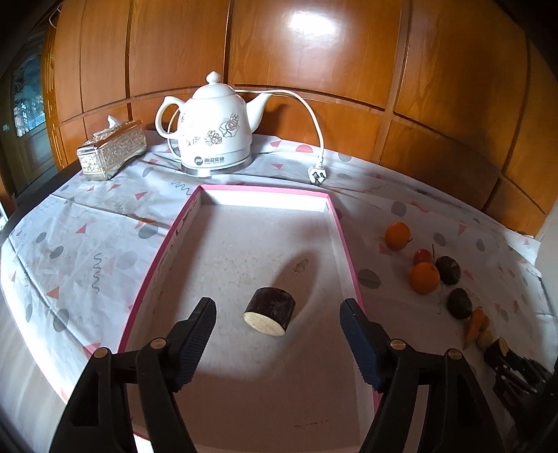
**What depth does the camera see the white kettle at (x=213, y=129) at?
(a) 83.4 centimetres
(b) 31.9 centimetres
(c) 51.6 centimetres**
b

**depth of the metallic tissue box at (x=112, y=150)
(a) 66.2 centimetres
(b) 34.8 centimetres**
b

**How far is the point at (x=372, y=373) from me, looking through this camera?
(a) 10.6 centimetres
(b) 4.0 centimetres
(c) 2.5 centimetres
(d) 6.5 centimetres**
d

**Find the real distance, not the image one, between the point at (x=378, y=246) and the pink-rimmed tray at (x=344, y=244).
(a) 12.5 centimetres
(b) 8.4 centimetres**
b

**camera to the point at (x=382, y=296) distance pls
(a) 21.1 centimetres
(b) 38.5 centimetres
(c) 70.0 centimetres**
a

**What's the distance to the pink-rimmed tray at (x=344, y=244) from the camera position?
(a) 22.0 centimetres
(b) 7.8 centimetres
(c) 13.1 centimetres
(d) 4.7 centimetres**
a

